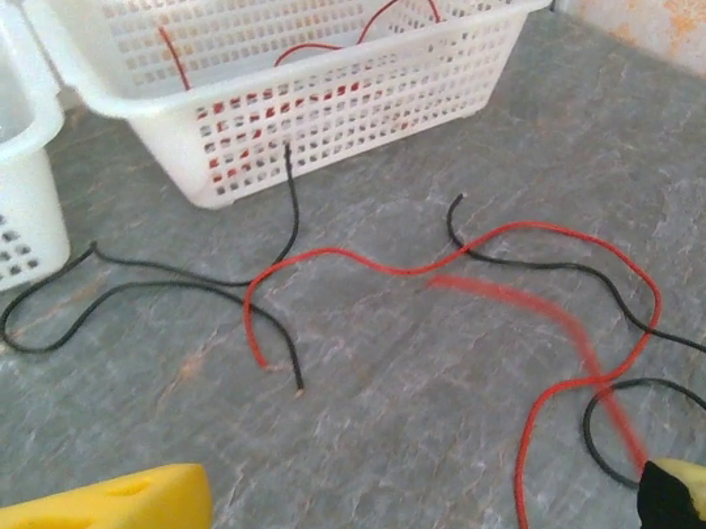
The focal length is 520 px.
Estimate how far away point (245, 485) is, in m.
0.25
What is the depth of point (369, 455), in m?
0.26
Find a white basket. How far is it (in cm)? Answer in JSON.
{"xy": [33, 233], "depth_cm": 29.4}
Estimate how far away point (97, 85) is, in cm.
28.9
